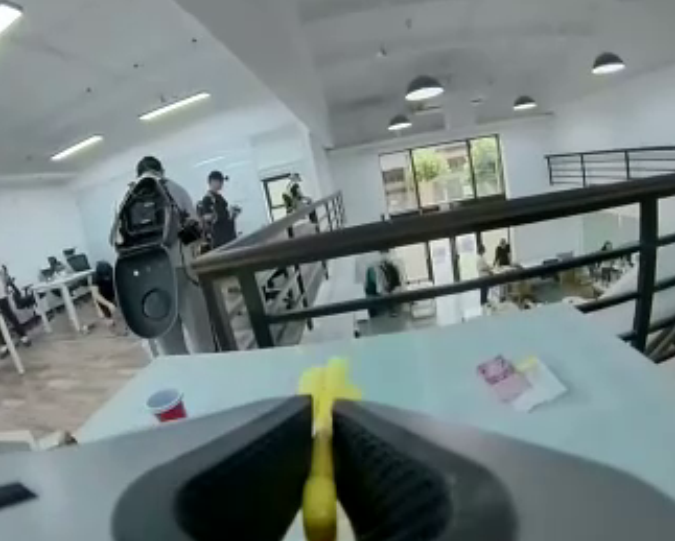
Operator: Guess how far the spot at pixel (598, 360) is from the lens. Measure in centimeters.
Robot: 50.3 cm
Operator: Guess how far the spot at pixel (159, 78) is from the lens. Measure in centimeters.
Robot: 394.5 cm
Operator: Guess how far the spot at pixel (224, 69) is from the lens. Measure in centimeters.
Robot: 410.0 cm
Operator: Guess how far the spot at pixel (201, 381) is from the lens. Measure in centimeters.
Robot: 74.1 cm
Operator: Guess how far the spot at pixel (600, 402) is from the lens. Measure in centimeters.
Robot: 41.3 cm
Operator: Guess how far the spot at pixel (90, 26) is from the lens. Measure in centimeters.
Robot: 232.6 cm
